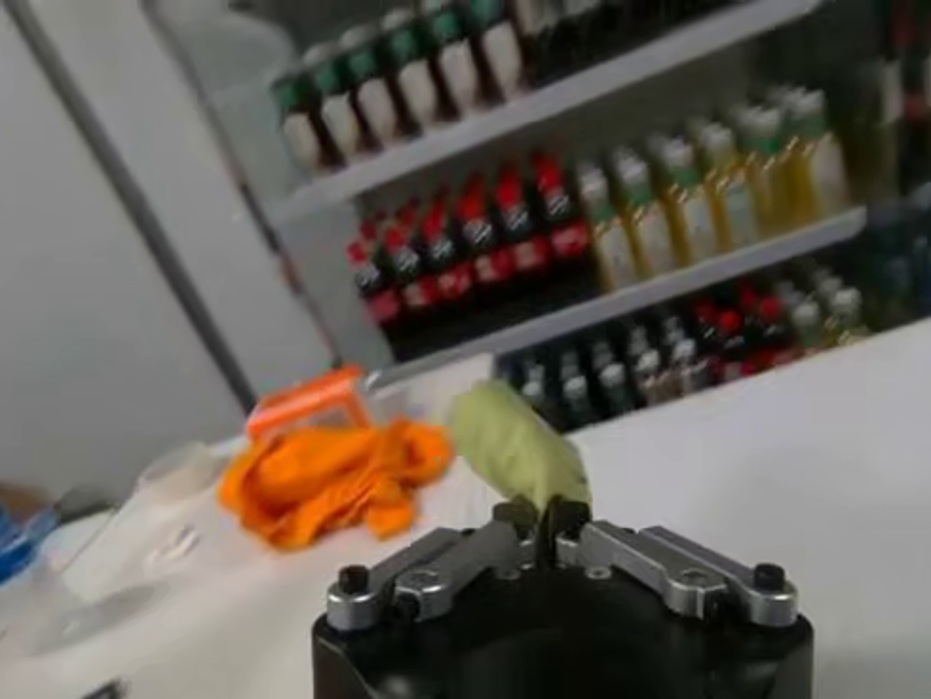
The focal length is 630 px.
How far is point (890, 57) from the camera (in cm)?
86.2
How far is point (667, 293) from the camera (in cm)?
108.8
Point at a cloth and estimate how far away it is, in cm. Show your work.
Position in the image: (318, 479)
Edge pixels: (221, 499), (445, 467)
Size in the image = sqrt((445 - 221)^2 + (499 - 467)^2) = 226 px
Physical size: about 23.9 cm
Depth = focal length * physical size / size in the image = 630 * 23.9 / 226 = 66.6 cm
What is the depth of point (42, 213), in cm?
165.9
